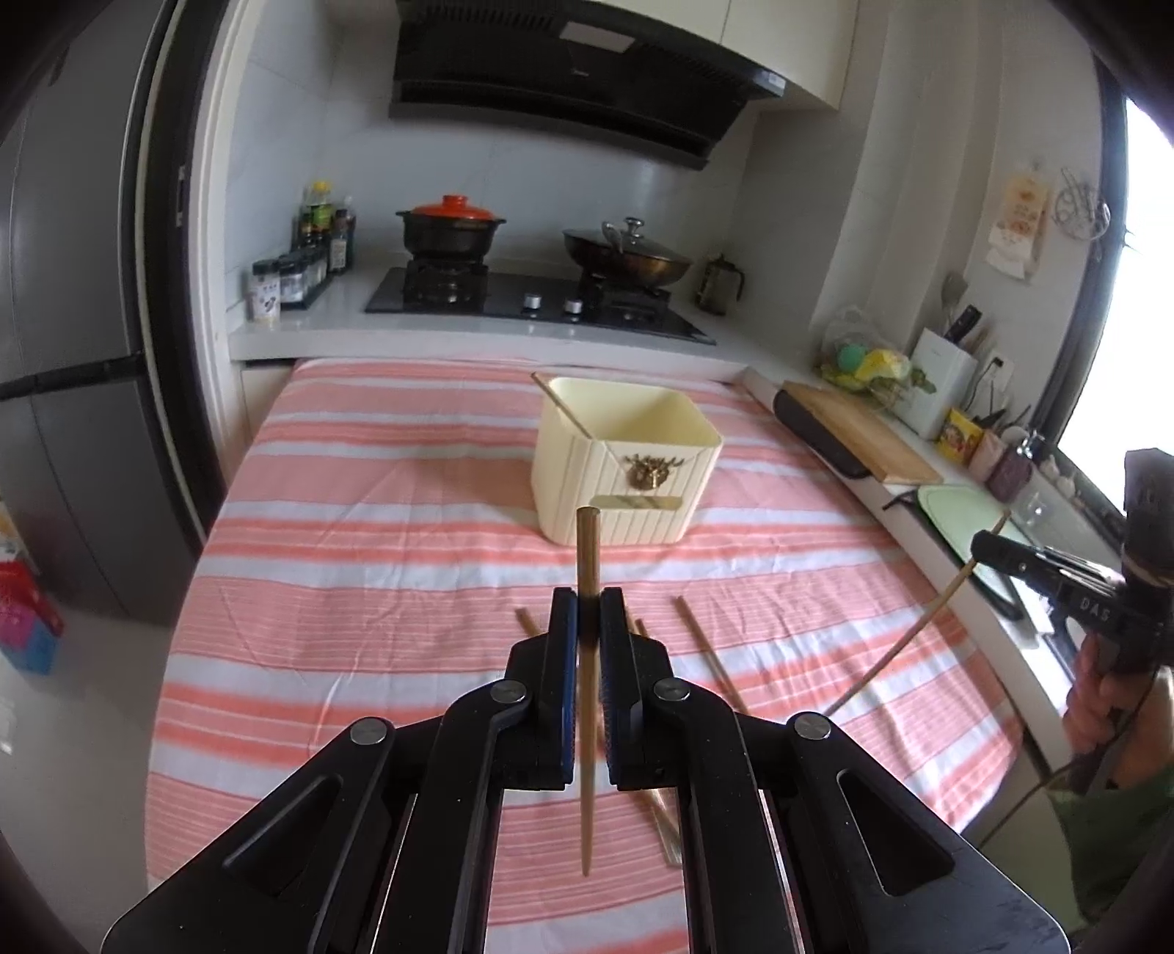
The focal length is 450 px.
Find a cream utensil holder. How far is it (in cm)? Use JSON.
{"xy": [646, 461], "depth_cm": 40.1}
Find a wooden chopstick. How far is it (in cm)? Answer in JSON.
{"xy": [682, 607], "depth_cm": 41.3}
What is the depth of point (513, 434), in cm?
59.2
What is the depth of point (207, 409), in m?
0.58
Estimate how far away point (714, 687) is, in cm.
34.4
